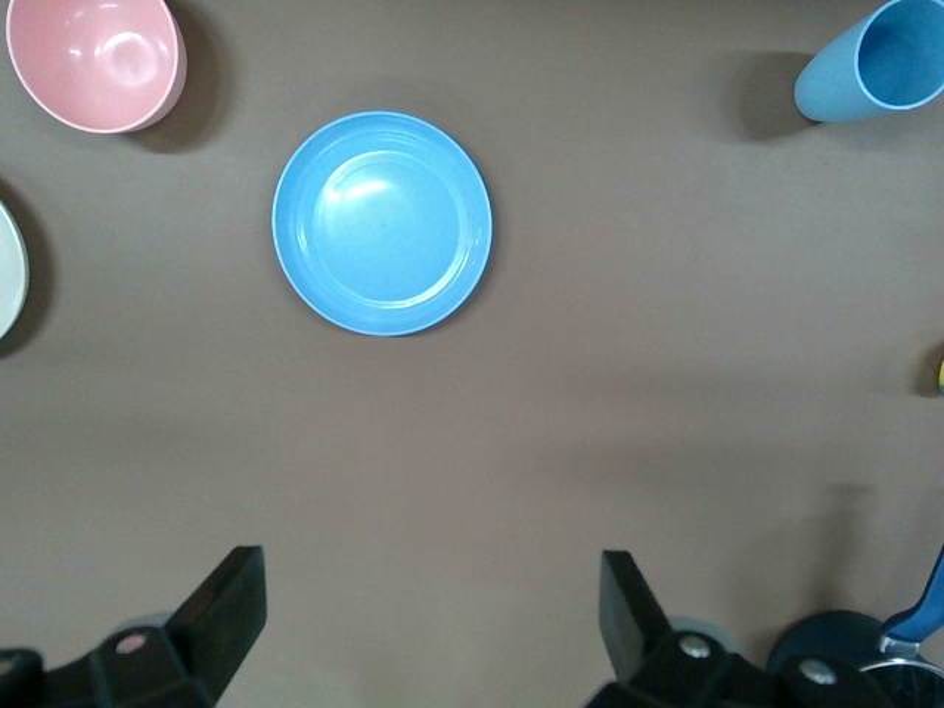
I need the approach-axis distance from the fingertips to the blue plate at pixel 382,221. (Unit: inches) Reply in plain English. In the pointing direction, the distance still to close between the jaws and the blue plate at pixel 382,221 is 15 in.
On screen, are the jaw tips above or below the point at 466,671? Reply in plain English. The jaw tips appear above the point at 466,671 in the frame.
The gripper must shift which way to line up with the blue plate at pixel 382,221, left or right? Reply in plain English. To grasp the blue plate at pixel 382,221, the jaws have to slide left.
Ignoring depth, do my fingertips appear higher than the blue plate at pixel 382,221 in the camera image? No.
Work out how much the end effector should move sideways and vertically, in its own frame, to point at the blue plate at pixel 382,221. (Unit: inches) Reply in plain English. The sideways and vertical offset from the gripper's axis to the blue plate at pixel 382,221 is 3 in left and 6 in up.
